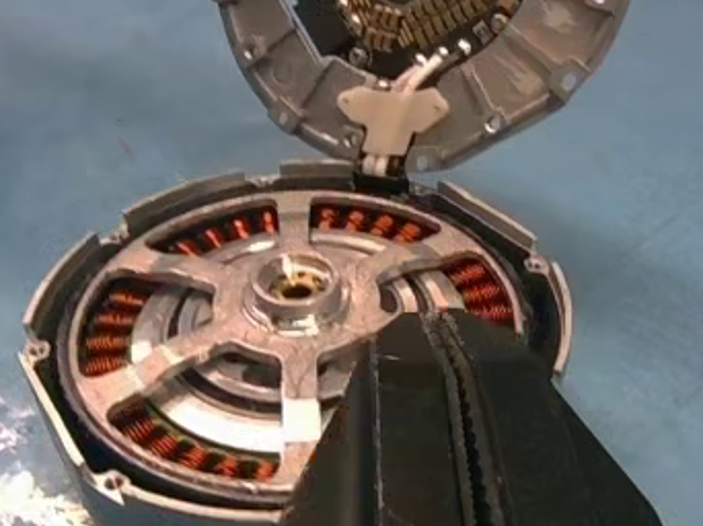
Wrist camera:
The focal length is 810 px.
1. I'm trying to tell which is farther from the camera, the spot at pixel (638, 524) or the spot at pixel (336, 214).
the spot at pixel (336, 214)
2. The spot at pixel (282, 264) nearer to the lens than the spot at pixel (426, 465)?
no
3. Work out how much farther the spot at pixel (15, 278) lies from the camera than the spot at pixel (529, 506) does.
15.3 cm
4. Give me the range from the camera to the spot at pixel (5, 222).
24.0 cm
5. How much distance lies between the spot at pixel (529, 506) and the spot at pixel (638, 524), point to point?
1.0 cm
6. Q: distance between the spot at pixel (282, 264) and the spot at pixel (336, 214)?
2.7 cm
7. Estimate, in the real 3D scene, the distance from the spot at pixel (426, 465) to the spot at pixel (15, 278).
17.8 cm
